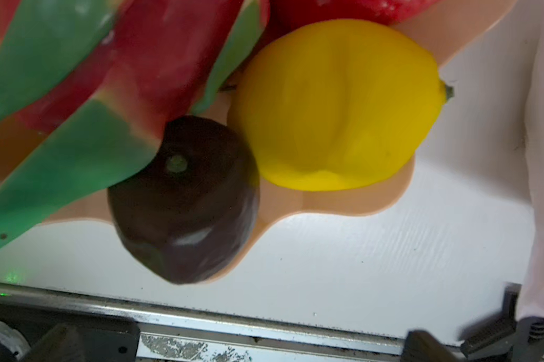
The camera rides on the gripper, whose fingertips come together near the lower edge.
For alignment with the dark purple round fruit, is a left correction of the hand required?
Yes.
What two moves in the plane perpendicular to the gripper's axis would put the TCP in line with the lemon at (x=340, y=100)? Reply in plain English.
The in-plane displacement between the gripper axis and the lemon at (x=340, y=100) amounts to 34 mm to the right and 47 mm up.
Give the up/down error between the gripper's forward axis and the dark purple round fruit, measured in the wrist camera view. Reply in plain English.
In the end effector's frame, the dark purple round fruit's up/down displacement from the approach line is 18 mm up.
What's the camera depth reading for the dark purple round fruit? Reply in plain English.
The dark purple round fruit appears at a camera distance of 120 mm.
